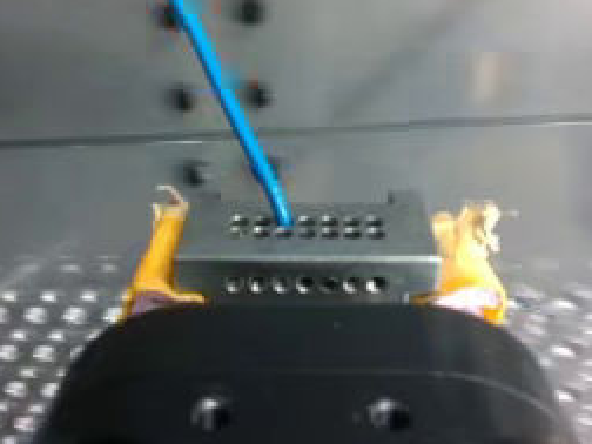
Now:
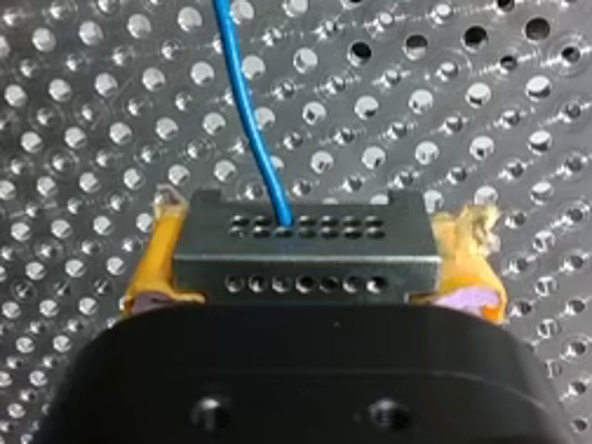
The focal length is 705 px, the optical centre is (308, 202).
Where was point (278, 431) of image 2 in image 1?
on the gripper
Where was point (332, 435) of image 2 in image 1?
on the gripper
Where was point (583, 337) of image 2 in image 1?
out of view
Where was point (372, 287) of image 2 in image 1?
moved
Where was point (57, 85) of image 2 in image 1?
hidden
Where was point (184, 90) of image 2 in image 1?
hidden
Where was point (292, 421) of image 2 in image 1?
on the gripper
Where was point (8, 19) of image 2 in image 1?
hidden
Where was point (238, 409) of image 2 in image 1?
on the gripper
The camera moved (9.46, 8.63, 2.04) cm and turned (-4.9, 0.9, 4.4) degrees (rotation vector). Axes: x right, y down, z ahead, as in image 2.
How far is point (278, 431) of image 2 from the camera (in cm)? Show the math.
In image 1: it moves with the camera, so can't triangulate
Depth by eye ≈ 7.1 cm
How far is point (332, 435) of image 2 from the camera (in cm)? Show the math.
In image 1: it moves with the camera, so can't triangulate
Depth by eye ≈ 7.0 cm
